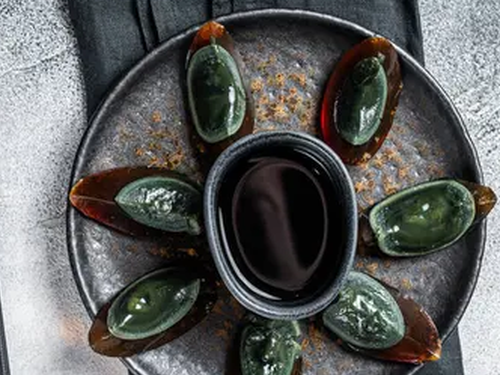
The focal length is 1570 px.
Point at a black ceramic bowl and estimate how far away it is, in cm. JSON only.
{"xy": [335, 210], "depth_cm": 66.2}
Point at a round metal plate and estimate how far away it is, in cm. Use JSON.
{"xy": [280, 104], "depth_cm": 69.0}
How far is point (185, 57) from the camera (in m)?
0.691
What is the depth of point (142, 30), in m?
0.727
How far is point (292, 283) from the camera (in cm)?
66.5
